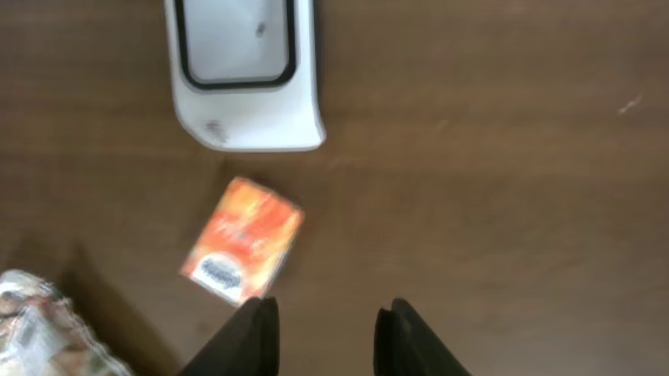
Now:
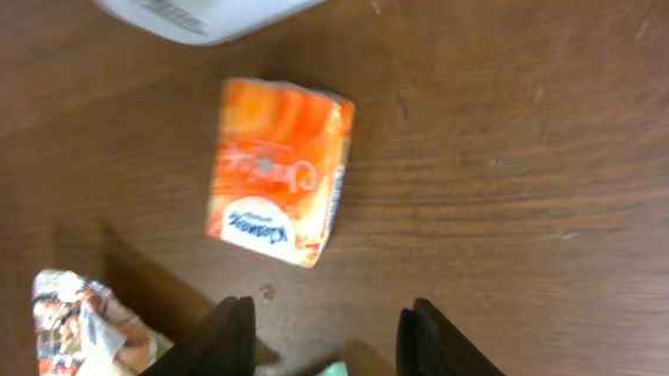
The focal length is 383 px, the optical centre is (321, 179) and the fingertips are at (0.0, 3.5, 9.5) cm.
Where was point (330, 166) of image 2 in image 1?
[281, 246]
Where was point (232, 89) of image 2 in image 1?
[236, 183]
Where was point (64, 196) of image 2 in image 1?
[48, 214]
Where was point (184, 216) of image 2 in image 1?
[156, 254]
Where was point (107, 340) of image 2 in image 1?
[48, 342]
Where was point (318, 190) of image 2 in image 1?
[270, 259]
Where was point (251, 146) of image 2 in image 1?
[236, 221]
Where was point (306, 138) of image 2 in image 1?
[273, 225]
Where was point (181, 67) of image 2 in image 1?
[196, 155]
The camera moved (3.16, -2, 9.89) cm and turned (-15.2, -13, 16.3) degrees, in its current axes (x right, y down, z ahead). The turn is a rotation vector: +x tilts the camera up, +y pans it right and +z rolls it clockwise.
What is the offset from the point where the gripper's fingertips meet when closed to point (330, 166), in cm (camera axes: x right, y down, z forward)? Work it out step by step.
Match in image 1: (281, 246)
Lens distortion: small
Corrected for the turn = (281, 246) rotated by (15.2, 13, -16.3) degrees = (373, 141)
Parallax in x = 373 - 330 = 43 px
Pixels from centre = 373 - 321 = 52 px
Depth = (focal length * move right - pixels from centre * move ahead) / parallax = (383 * 3.16 - 52 * 9.89) / 43 = (1210.28 - 514.28) / 43 = 696 / 43 = 16.2 cm
Right of the camera = (x - centre x) * depth / focal length = (330 - 321) * 16.2 / 383 = 0.4 cm
Down from the camera = (y - centre y) * depth / focal length = (166 - 179) * 16.2 / 383 = -0.5 cm
Offset = (right, down, depth) - fingertips = (0.4, -0.5, 16.2) - (0.0, 3.5, 9.5) = (0.4, -4.0, 6.7) cm
Between the fingers? no
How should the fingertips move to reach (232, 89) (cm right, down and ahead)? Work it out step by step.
Match in image 1: (236, 183)
Lens distortion: small
Corrected for the turn = (236, 183) rotated by (15.2, 13, -16.3) degrees = (313, 93)
Parallax in x = 313 - 232 = 81 px
Pixels from centre = 313 - 321 = -8 px
Depth = (focal length * move right - pixels from centre * move ahead) / parallax = (383 * 3.16 - (-8) * 9.89) / 81 = (1210.28 - (-79.12)) / 81 = 1289.4 / 81 = 15.9 cm
Right of the camera = (x - centre x) * depth / focal length = (232 - 321) * 15.9 / 383 = -3.7 cm
Down from the camera = (y - centre y) * depth / focal length = (89 - 179) * 15.9 / 383 = -3.7 cm
Offset = (right, down, depth) - fingertips = (-3.7, -3.7, 15.9) - (0.0, 3.5, 9.5) = (-3.7, -7.2, 6.4) cm
Between the fingers? no
